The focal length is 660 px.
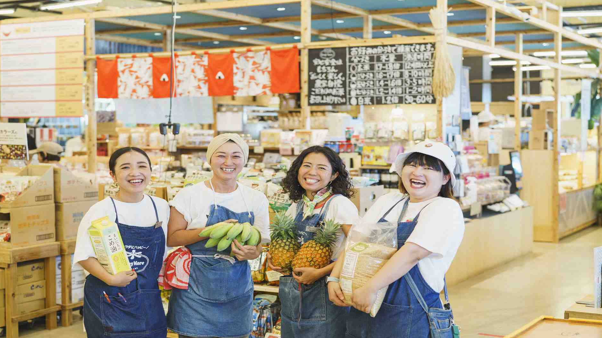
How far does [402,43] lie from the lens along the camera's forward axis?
7.08 meters

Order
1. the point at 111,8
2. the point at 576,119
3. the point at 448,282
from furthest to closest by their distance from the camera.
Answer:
the point at 576,119
the point at 111,8
the point at 448,282

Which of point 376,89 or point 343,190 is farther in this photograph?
point 376,89

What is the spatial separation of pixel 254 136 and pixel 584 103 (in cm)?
623

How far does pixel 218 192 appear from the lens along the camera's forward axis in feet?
11.2

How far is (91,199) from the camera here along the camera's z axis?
598 cm

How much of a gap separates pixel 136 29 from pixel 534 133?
6.47m

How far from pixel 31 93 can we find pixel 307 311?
21.5 ft

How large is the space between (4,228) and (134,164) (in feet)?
9.30

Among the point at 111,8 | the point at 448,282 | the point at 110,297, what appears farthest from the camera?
the point at 111,8

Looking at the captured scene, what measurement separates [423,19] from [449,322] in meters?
7.91

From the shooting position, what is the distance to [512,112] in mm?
14843

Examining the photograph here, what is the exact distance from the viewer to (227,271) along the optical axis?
3326 mm

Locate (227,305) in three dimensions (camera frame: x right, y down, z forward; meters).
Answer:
(-0.37, 0.69, 3.34)

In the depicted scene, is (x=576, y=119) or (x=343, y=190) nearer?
(x=343, y=190)

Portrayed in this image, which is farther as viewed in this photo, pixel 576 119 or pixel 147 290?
pixel 576 119

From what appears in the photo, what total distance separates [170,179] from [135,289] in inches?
107

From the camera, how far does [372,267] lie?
262 centimetres

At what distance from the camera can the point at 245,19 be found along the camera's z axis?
30.9 feet

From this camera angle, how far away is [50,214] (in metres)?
5.62

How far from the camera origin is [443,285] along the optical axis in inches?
109

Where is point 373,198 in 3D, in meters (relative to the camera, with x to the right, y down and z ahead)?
(0.57, 0.23, 5.18)

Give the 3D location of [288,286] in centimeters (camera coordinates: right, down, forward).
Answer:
(-6, 57, 319)
